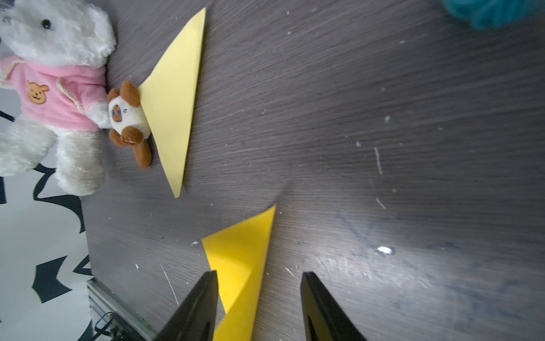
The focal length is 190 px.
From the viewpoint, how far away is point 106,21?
0.984 feet

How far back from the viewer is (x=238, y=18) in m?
0.18

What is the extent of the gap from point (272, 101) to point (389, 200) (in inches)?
4.47

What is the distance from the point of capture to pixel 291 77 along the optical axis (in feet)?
0.51

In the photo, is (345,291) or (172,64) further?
(172,64)

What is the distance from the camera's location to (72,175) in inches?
13.17

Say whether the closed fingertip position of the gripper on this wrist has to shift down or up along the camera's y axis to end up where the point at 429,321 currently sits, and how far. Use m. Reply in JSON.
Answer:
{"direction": "down", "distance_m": 0.037}

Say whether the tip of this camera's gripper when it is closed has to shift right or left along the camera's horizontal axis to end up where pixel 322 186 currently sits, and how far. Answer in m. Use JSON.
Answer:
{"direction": "right", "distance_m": 0.046}

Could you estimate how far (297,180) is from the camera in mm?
161

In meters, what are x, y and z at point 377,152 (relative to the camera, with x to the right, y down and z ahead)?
(0.076, -0.012, 0.126)

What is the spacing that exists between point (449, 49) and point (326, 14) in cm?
7.7

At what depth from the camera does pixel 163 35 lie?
246mm

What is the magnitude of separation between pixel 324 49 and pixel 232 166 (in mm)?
126

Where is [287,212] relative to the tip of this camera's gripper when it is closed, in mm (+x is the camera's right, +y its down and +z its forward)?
(21, -17, 75)

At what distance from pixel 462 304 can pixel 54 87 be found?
52.7cm

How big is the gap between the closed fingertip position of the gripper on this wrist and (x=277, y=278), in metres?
0.10

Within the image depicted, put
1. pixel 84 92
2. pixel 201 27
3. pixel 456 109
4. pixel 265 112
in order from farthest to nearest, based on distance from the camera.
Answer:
pixel 84 92
pixel 201 27
pixel 265 112
pixel 456 109

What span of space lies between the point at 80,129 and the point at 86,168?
0.218 feet

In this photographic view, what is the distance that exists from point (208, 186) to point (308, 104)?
143 millimetres

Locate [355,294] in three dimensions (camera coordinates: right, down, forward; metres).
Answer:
(0.070, 0.086, 0.144)

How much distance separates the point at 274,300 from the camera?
0.618ft

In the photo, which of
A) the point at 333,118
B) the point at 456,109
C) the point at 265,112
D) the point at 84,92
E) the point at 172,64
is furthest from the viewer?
the point at 84,92

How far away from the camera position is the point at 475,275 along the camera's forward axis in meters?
0.11

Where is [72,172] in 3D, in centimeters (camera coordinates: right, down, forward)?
(-33.5, 0.0, 33.5)

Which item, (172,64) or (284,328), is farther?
(172,64)

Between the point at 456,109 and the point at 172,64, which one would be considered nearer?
the point at 456,109

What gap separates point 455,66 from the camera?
4.02 inches
